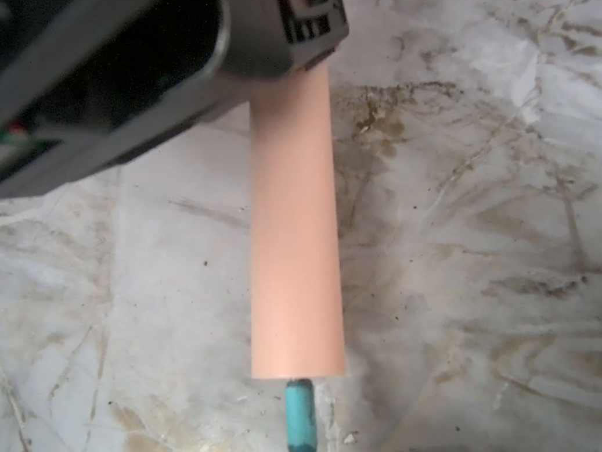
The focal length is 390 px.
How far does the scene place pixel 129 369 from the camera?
0.489 feet

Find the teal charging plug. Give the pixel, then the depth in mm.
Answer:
(299, 423), 90 mm

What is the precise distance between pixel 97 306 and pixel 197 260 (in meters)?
0.046

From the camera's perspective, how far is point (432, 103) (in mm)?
160

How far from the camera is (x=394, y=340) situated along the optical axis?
132mm

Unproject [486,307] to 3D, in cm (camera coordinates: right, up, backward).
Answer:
(6.3, -2.6, -13.0)

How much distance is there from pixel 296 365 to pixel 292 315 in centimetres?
1.1

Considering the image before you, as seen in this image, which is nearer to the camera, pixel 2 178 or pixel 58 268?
pixel 2 178

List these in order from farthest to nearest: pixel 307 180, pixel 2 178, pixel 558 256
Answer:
pixel 558 256, pixel 307 180, pixel 2 178

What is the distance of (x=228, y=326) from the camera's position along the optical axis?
14.6 centimetres

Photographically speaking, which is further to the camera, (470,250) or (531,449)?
(470,250)

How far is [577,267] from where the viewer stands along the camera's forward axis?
128mm

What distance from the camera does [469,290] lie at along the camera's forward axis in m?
0.133

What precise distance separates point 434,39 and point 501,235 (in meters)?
0.083

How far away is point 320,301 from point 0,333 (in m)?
0.153

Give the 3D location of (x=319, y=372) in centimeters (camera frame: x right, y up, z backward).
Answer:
(0.5, -3.4, -9.4)

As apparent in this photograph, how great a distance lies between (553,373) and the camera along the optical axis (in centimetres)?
11.9

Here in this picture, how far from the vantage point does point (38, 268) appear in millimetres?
173
